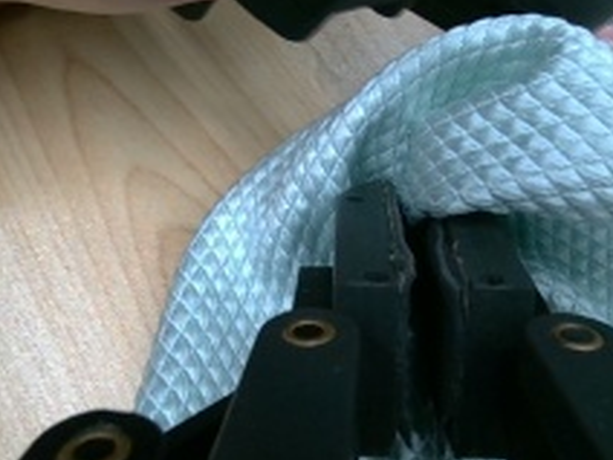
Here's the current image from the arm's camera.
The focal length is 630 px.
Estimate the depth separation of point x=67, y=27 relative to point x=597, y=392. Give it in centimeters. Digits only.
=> 8.4
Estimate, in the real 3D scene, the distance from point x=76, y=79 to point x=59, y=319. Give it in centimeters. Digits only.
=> 5.3
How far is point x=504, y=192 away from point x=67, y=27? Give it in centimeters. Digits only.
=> 10.7
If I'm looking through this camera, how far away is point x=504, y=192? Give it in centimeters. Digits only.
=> 9.0
